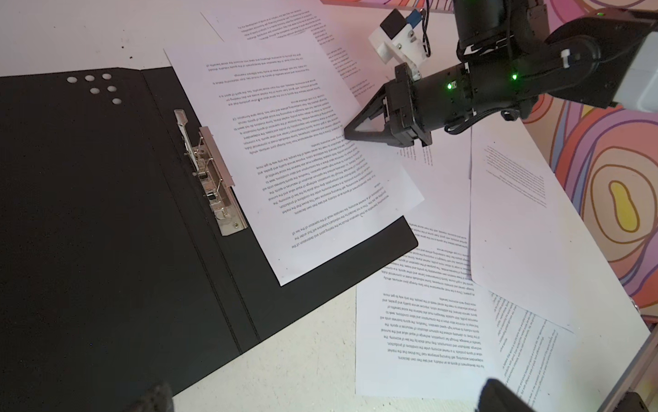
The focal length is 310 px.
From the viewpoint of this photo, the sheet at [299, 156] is 38.7 cm away.
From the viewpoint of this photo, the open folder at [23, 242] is 23.9 cm away.
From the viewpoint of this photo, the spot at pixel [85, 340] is 22.8 cm away.
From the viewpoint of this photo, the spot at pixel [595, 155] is 61.1 cm away.
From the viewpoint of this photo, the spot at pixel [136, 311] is 25.0 cm away.
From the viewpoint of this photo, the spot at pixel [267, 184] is 35.3 cm away.
